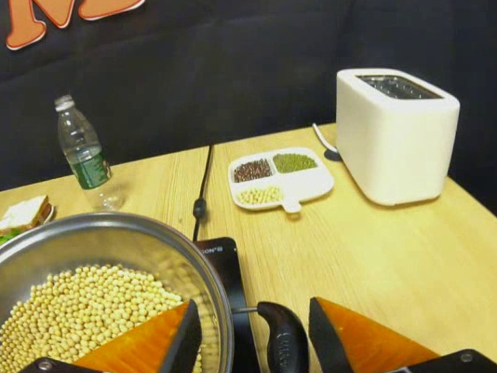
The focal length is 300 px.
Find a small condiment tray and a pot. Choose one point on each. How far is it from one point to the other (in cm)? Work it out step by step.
Small condiment tray: pixel (303, 184), depth ≈ 42.6 cm
Pot: pixel (125, 240), depth ≈ 23.6 cm
Difference across the image ≈ 19.3 cm
Depth difference = 42.6 - 23.6 = 19.0 cm
Total distance = sqrt(difference across the image^2 + depth difference^2) = sqrt(19.3^2 + 19.0^2) = 27.1 cm
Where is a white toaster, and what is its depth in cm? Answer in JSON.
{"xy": [394, 111], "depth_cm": 29.3}
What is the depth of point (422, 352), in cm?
7.8
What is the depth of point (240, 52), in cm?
59.9
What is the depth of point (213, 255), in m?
0.29
